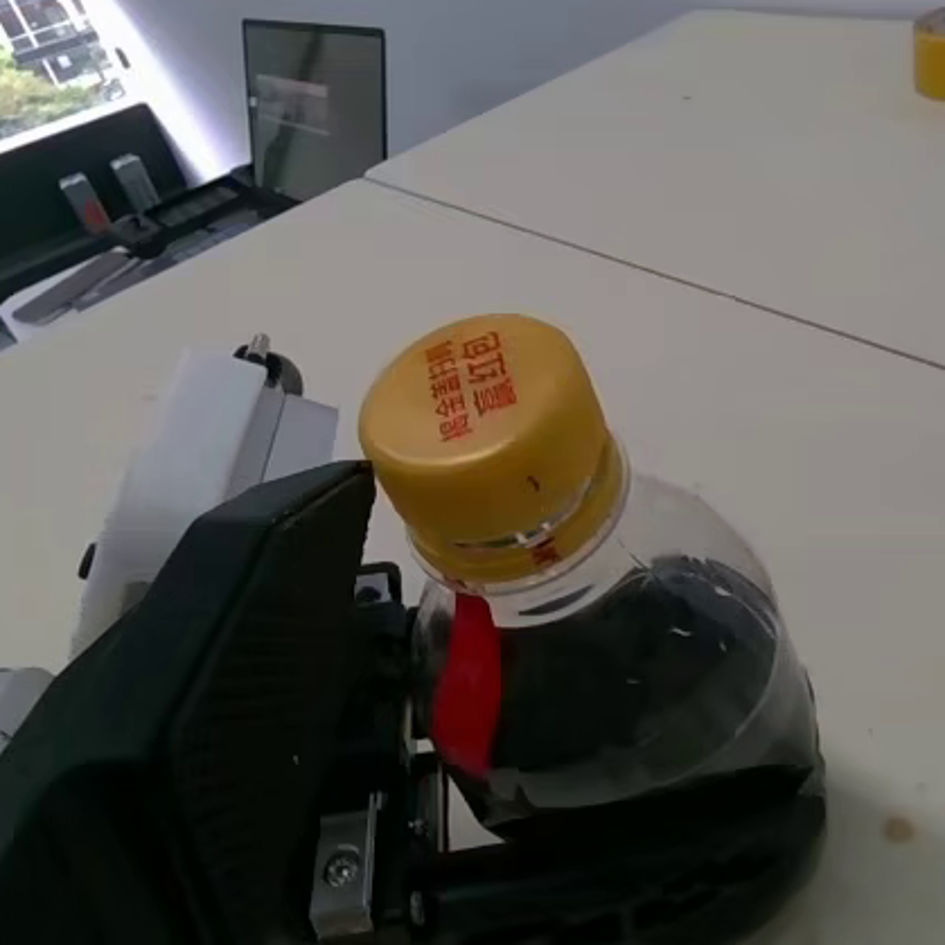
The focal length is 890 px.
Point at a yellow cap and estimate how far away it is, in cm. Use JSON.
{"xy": [488, 443], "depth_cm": 10.0}
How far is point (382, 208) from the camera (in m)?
0.63
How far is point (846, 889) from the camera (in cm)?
19.7
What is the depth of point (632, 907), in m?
0.15
